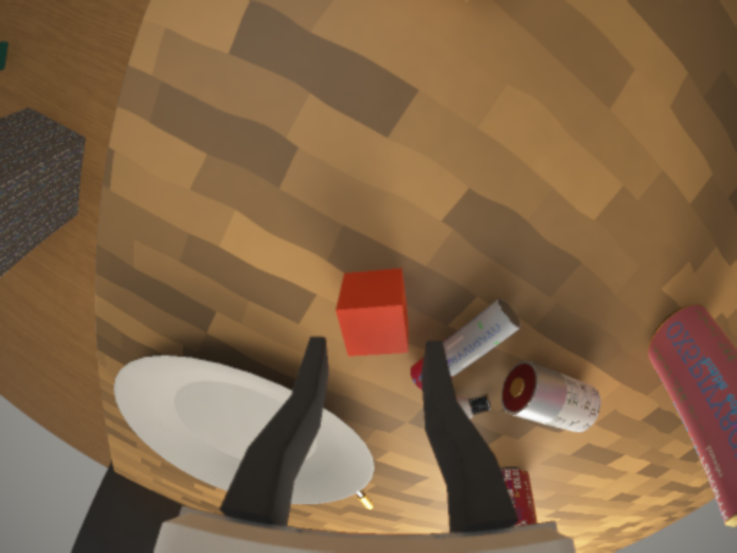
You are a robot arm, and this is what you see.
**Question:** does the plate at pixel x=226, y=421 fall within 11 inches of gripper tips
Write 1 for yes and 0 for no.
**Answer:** 1

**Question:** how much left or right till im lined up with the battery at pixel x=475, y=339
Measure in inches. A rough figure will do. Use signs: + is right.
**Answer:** +2

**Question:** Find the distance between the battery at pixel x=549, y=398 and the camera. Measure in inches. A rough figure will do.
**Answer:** 7

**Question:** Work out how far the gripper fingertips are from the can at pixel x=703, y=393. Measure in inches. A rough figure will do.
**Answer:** 7

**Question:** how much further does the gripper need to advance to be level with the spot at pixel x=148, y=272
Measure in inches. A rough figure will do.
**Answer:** 2

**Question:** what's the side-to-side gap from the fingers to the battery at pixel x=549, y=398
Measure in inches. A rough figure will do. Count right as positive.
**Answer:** +4

